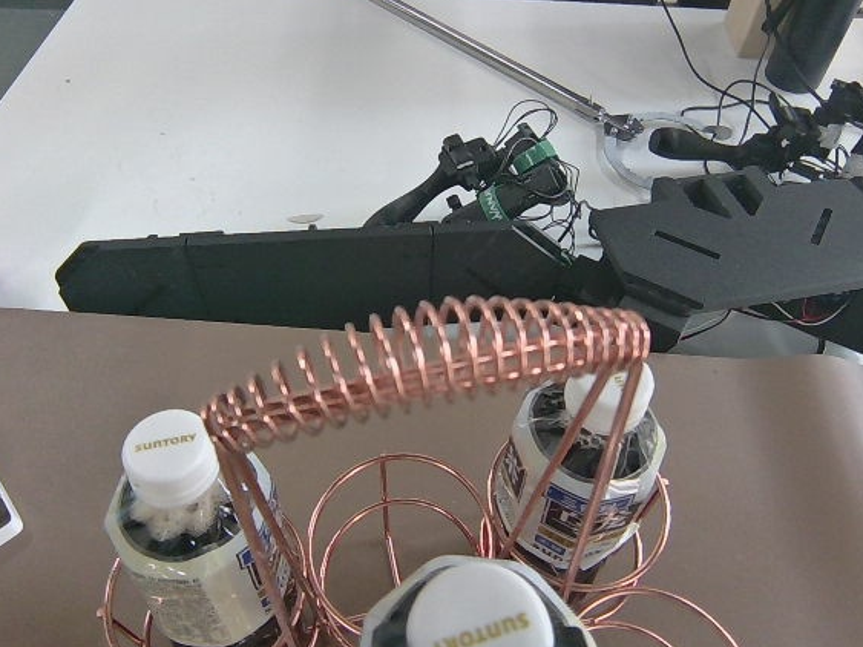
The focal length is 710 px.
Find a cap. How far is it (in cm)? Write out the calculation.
Position in the image: (170, 462)
Edge pixels: (149, 416), (189, 503)
Apparent size = √((189 − 149)² + (503 − 416)²) = 96 px
True size ≈ 3.3 cm
Distance = focal length × true size ÷ apparent size = 710 × 3.3 ÷ 96 = 24.4 cm
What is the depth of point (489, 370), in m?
0.140
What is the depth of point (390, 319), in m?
0.610
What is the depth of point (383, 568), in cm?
42.8
